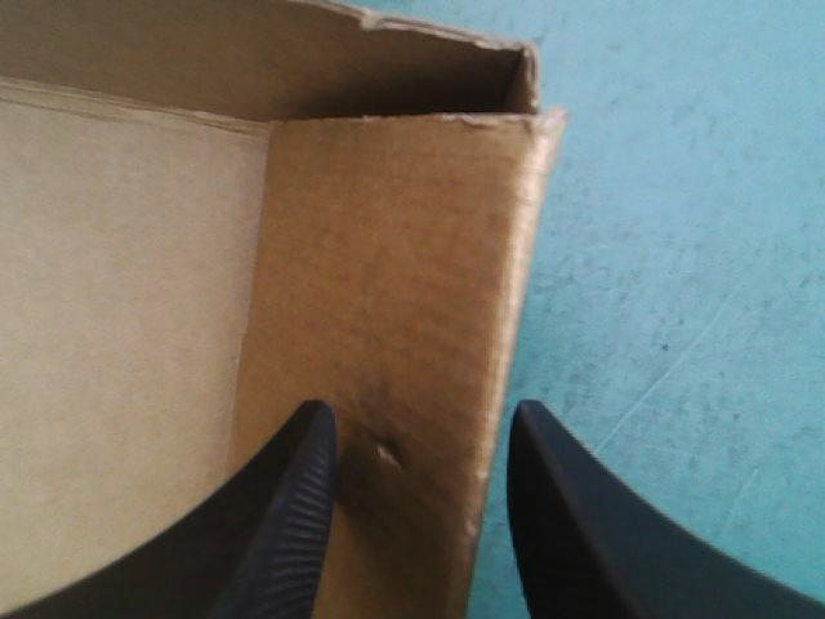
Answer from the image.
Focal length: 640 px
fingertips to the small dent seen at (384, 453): 0.8 centimeters
